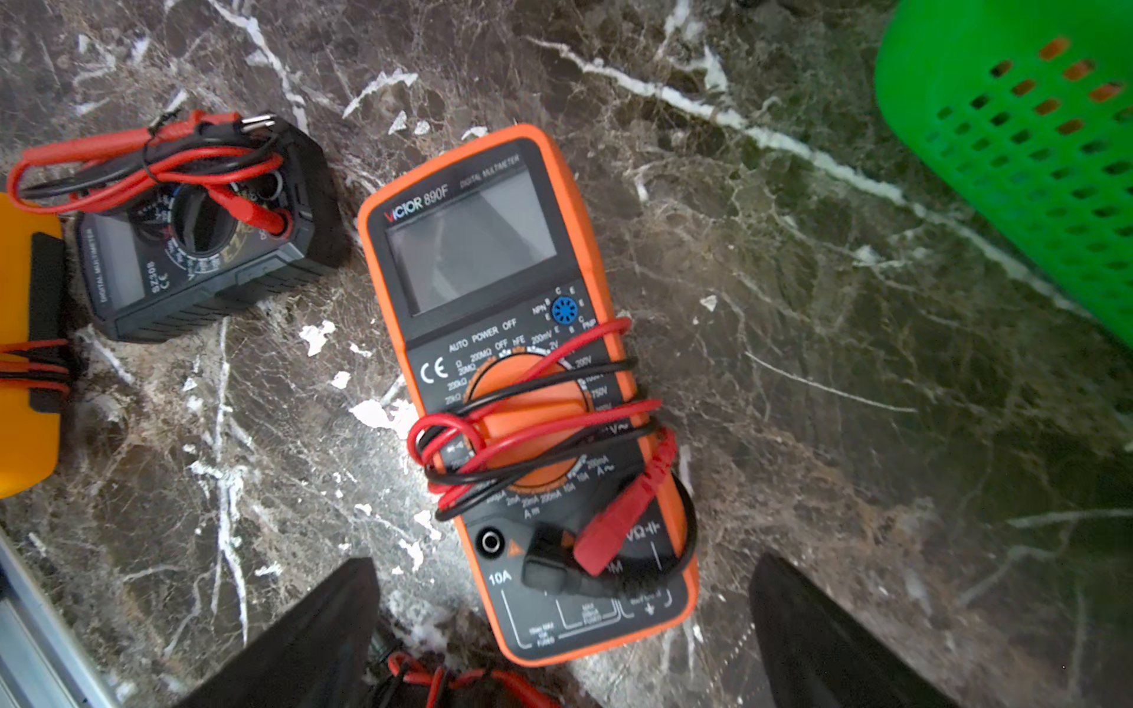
Estimate the physical length of the orange multimeter at (478, 237) from the picture.
Options: 613 mm | 167 mm | 320 mm
Answer: 167 mm
Find the distance between the orange multimeter at (478, 237) and the camera.
Options: 198 mm | 138 mm
Answer: 138 mm
How wide is the orange multimeter at (478, 237), so I know how far to open the claw?
Options: 155 mm | 81 mm
Answer: 81 mm
So how far away from us is the bright green basket in this picture?
Options: 241 mm | 110 mm
Answer: 110 mm
Please compute the straight-line distance between the orange multimeter at (478, 237) and the bright green basket at (1005, 79).
Options: 158 mm | 100 mm | 63 mm
Answer: 158 mm
